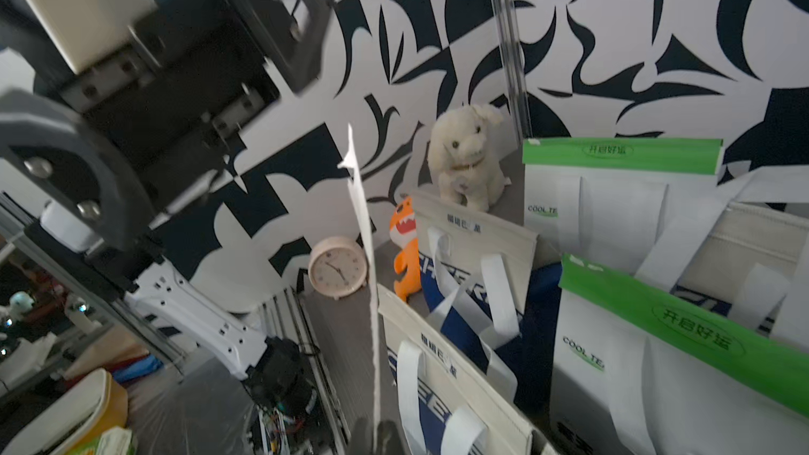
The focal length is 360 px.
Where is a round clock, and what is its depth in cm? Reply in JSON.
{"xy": [337, 269], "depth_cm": 75.6}
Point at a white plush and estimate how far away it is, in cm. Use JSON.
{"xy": [468, 177], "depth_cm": 74.3}
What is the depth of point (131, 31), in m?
0.17
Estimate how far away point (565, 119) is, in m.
0.84
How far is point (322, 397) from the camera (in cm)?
63.3
